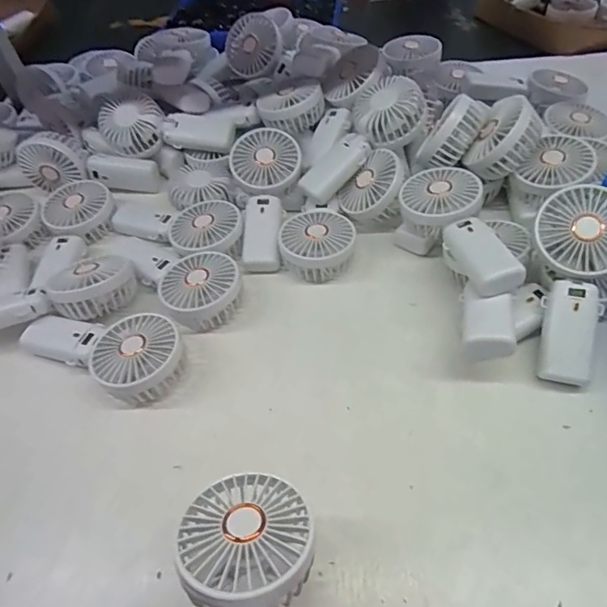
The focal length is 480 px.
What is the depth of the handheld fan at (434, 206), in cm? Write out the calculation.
Opposite edges: (398, 198), (484, 198)
Physical size ≈ 9.9 cm
Apparent size = 484 - 398 = 86 px
Depth = focal length * physical size / apparent size = 480 * 9.9 / 86 = 55.3 cm
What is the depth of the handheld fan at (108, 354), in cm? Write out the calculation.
Opposite edges: (20, 345), (183, 345)
Physical size ≈ 16.6 cm
Apparent size = 183 - 20 = 163 px
Depth = focal length * physical size / apparent size = 480 * 16.6 / 163 = 48.9 cm
